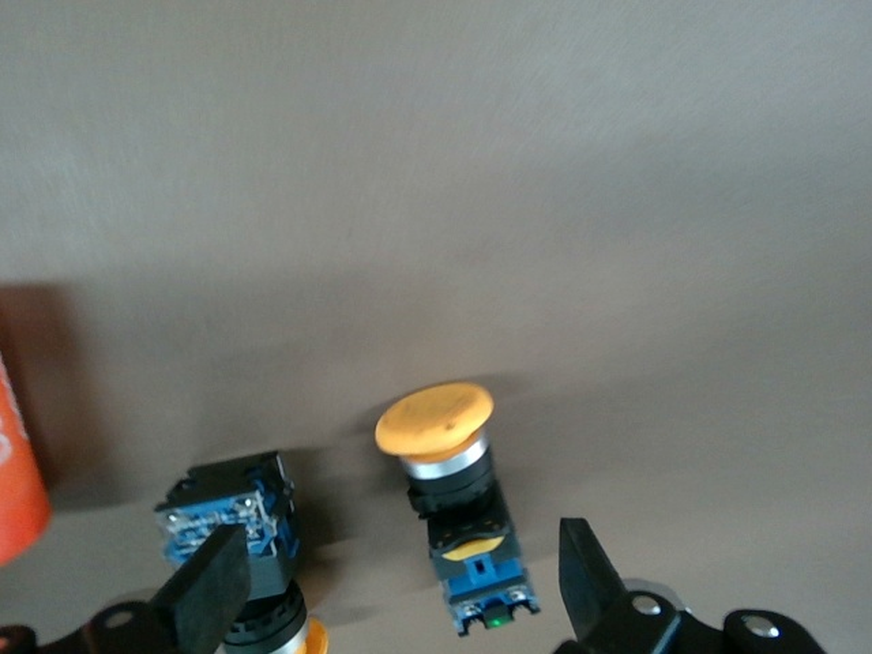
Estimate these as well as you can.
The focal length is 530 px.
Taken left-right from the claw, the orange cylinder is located 12 centimetres to the left.
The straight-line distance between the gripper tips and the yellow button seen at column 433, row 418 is 4 centimetres.
